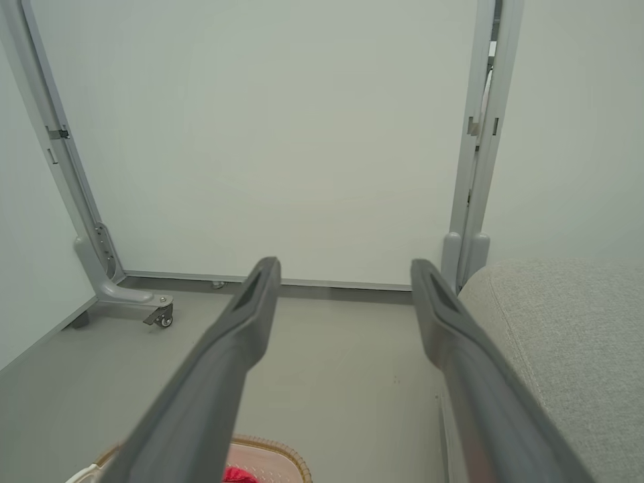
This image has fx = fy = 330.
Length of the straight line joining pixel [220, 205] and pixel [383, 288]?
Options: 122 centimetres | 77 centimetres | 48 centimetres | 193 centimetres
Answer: 48 centimetres
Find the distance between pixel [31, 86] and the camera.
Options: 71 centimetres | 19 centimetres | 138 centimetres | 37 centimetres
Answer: 71 centimetres
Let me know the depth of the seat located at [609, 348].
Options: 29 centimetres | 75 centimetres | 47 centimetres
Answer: 29 centimetres
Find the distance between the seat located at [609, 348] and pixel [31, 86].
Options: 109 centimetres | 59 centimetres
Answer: 109 centimetres
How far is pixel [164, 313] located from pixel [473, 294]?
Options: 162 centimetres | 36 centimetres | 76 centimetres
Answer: 76 centimetres
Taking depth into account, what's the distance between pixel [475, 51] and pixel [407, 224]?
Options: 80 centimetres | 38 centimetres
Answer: 38 centimetres
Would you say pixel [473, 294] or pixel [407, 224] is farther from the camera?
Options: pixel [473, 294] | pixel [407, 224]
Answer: pixel [407, 224]
